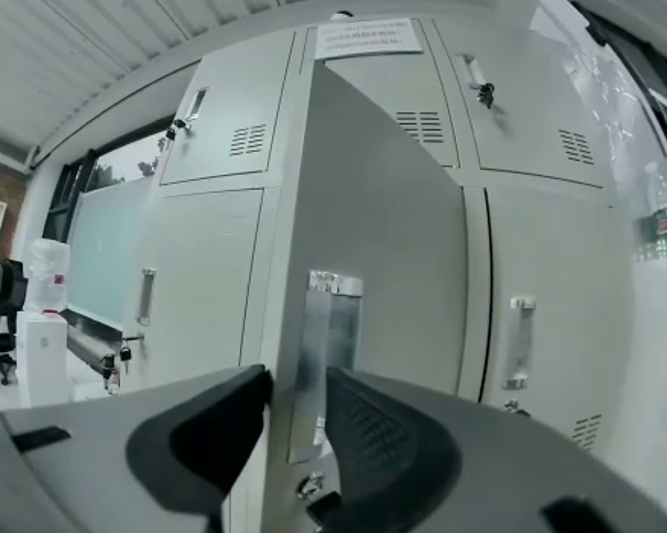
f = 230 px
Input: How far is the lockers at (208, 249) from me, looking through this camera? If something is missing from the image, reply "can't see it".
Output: 33.6 cm
